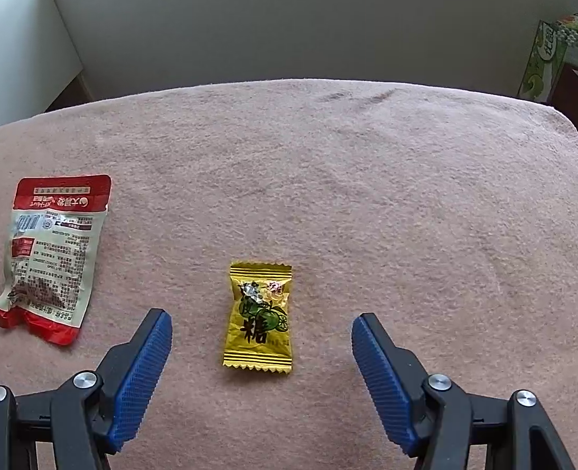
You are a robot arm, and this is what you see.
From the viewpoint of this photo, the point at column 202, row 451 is 0.10 metres away.
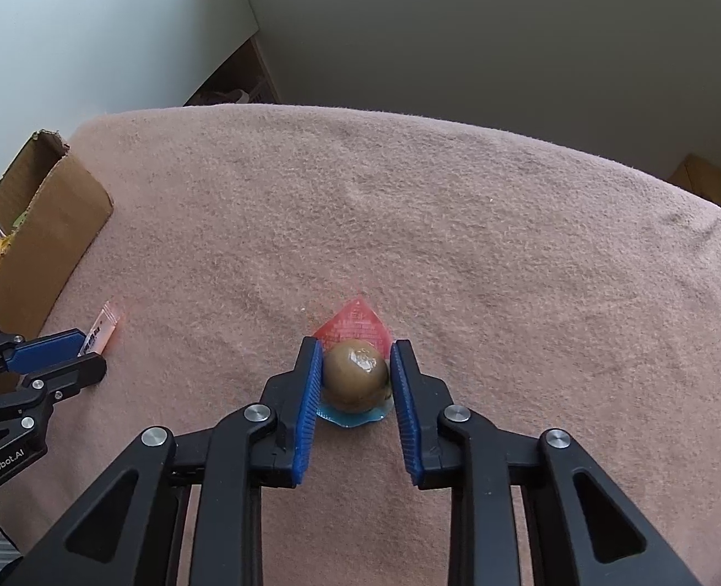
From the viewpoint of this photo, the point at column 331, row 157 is 0.18 metres away.
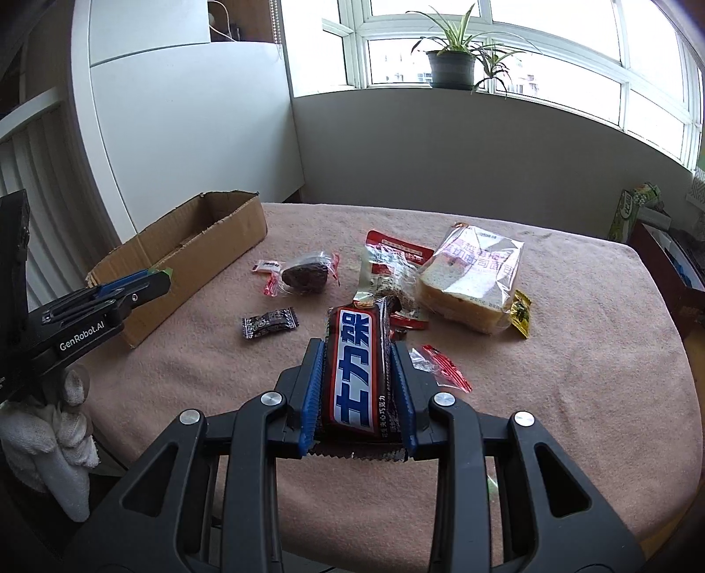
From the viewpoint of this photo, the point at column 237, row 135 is 0.56 metres away.
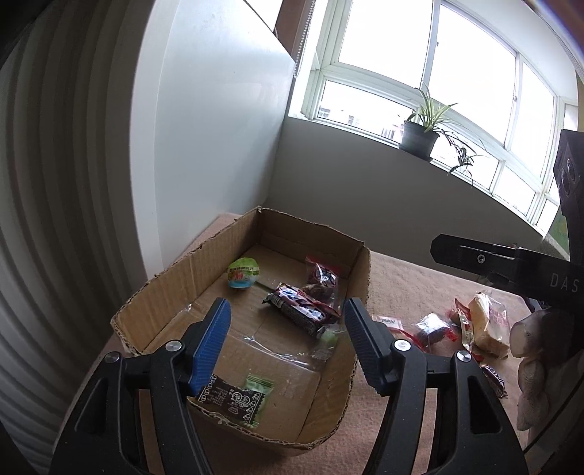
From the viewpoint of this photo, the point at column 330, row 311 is 0.23 metres away.
